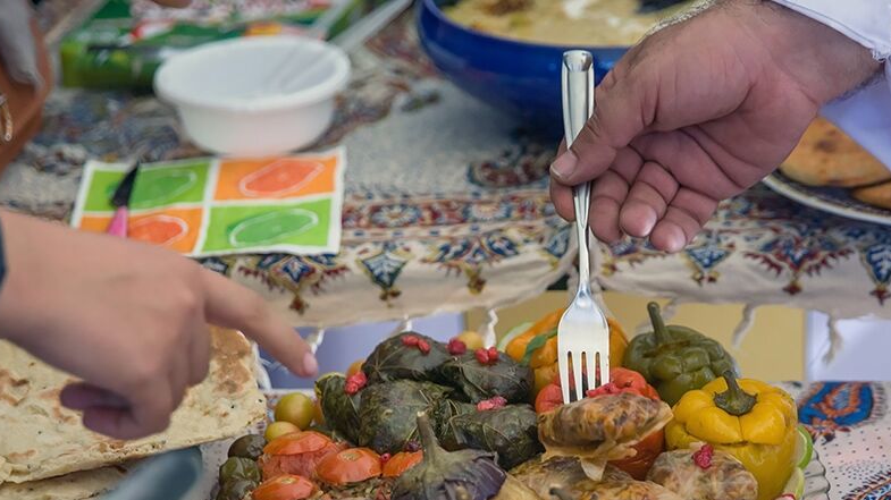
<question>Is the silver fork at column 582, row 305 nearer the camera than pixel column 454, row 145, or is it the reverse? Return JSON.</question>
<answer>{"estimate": "silver fork at column 582, row 305"}</answer>
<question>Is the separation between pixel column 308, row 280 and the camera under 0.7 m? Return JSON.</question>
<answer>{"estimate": false}</answer>
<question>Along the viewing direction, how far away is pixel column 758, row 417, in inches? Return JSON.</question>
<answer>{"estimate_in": 46}</answer>
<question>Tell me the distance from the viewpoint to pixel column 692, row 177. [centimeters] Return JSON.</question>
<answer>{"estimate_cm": 139}</answer>
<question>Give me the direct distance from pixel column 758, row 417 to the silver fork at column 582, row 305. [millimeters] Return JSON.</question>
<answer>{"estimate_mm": 136}</answer>
